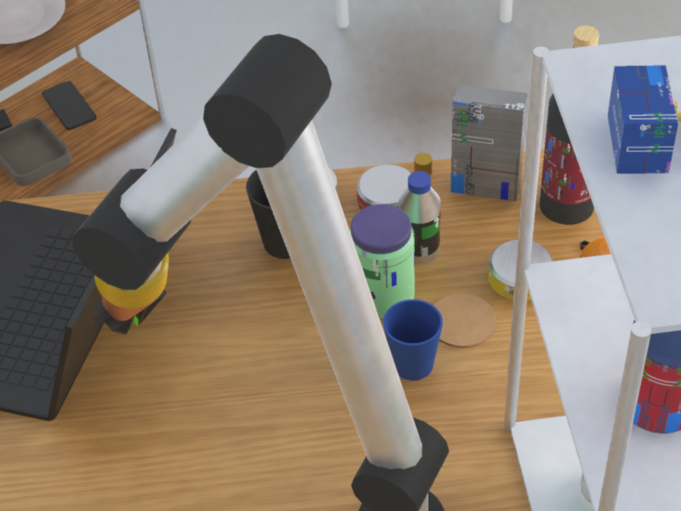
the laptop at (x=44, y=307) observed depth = 1.77 metres
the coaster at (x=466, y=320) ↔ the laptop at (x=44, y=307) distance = 0.55 metres
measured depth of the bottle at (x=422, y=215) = 1.74 metres
